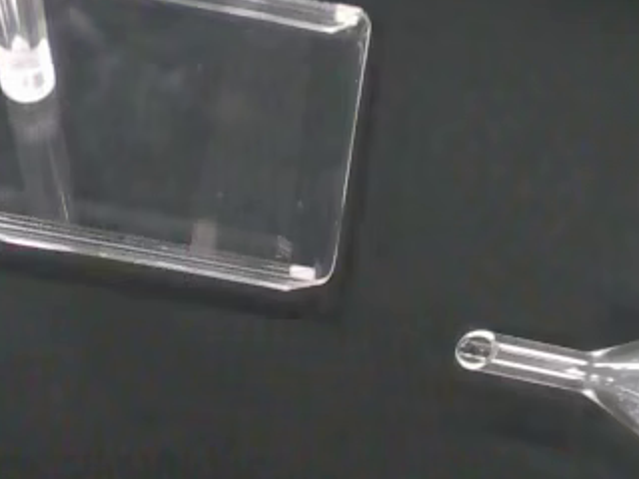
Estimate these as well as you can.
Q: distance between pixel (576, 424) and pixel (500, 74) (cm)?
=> 11.3 centimeters
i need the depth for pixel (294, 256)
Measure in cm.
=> 35.5 centimeters
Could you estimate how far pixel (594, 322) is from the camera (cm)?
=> 35.9 centimeters
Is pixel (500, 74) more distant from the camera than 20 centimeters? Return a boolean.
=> true
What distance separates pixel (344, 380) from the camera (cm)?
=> 34.4 centimeters
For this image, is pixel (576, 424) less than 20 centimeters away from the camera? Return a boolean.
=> false
